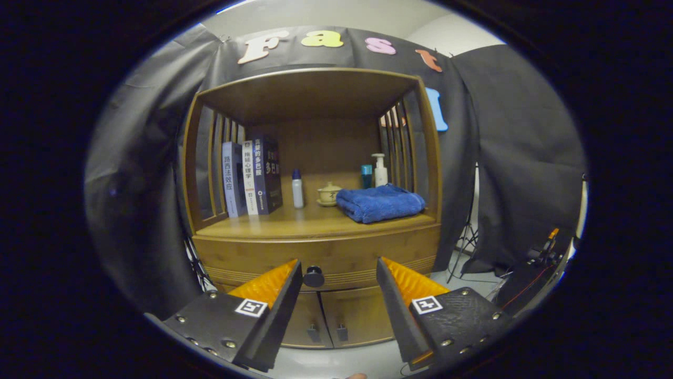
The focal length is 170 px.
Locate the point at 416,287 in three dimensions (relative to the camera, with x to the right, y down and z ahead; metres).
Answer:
(0.049, 0.067, 0.087)

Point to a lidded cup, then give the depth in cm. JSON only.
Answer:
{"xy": [329, 194], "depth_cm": 52.5}

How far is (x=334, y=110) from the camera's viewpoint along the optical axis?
520 millimetres

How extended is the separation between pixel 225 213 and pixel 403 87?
62.7 cm

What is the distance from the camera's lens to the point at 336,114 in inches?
21.91

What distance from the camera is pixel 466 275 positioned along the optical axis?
35.03 inches

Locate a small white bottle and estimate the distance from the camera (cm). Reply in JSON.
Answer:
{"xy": [298, 189], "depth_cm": 53.2}

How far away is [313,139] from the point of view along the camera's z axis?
0.613 m

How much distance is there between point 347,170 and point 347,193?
24.9cm

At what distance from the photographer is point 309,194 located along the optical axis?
63.9 cm

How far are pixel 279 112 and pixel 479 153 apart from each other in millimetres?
1087

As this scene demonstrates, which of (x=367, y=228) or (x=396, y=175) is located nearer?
(x=367, y=228)

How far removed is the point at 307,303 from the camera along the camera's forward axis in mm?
300

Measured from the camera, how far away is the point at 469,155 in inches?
29.83

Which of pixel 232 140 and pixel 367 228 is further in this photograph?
pixel 232 140

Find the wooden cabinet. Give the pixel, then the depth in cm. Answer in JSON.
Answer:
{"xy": [315, 220], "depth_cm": 38.1}

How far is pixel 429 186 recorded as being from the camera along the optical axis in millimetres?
345

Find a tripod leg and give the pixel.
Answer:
[465,241]

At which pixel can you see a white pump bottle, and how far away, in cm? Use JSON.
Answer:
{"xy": [379, 170], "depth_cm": 57.0}

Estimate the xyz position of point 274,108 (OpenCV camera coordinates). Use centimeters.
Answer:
(-20.0, -31.2, 43.7)

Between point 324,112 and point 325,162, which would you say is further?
point 325,162

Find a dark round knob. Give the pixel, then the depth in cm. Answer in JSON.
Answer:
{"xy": [314, 276], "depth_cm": 25.3}

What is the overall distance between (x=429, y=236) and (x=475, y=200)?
91.3cm
